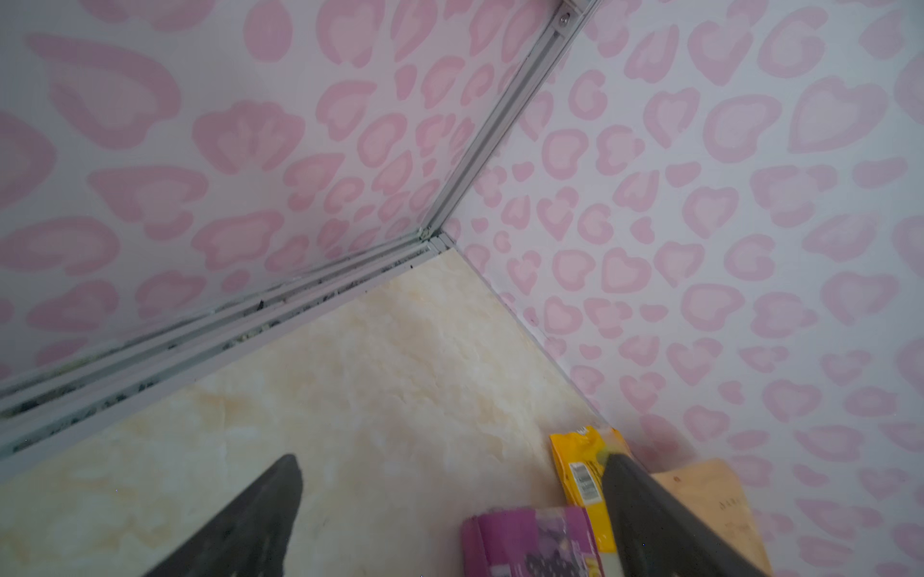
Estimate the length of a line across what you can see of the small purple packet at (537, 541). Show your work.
True span ~ 14.1 cm
Endpoints: (462, 541), (595, 541)
Apparent span = 595 - 462 = 133 px
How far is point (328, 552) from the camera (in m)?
0.279
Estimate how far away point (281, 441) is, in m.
0.307
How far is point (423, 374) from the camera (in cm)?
42.9
